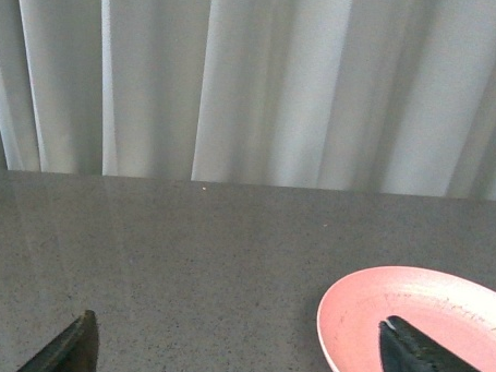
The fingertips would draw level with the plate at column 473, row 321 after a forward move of 262 millimeters.
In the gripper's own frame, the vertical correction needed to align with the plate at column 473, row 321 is 226 millimeters down.
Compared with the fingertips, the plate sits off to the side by 277 millimeters to the right.
